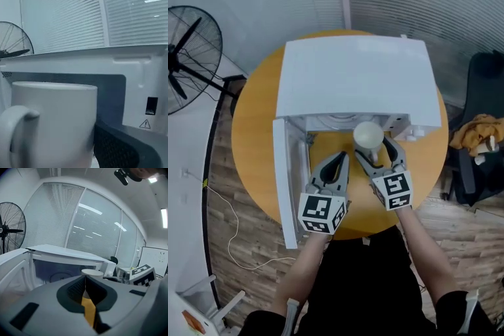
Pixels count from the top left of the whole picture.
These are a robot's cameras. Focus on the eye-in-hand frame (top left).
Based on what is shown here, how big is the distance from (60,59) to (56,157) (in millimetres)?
123

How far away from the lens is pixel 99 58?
13.6cm

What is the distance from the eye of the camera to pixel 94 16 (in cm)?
69.7

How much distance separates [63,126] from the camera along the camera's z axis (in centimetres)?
6.7

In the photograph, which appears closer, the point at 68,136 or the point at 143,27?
the point at 68,136

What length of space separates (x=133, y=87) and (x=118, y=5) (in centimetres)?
68.4

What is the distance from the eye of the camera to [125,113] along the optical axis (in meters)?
0.143

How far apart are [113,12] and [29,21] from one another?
0.958 meters

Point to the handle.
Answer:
(7, 147)

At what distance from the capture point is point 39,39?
1018 mm

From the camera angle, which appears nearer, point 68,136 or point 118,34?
point 68,136

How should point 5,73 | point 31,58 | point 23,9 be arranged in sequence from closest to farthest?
1. point 31,58
2. point 5,73
3. point 23,9

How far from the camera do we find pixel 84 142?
0.081 metres

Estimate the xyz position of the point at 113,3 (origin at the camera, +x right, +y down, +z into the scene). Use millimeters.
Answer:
(217, -491, 601)

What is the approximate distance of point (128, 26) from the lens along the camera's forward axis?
609 mm

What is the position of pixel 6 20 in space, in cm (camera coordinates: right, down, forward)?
(-103.1, -88.2, 108.9)

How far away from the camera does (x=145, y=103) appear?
0.426 ft

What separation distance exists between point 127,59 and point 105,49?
0.028 m
